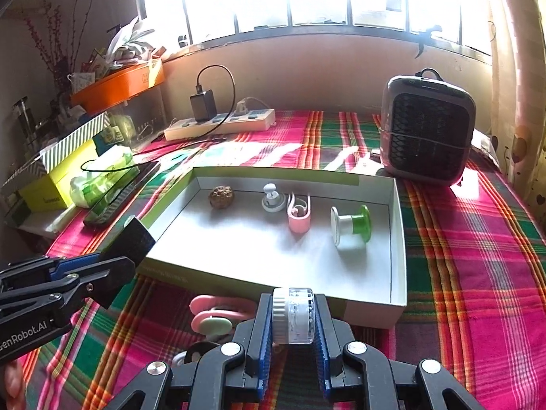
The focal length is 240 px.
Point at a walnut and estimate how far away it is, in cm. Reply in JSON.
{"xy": [222, 196], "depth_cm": 25.6}
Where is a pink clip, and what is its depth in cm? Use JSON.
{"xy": [299, 209], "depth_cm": 24.2}
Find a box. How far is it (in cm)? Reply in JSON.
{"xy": [239, 250], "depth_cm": 22.6}
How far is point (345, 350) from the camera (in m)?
0.077
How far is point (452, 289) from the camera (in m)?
0.175
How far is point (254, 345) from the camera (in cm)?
8.2
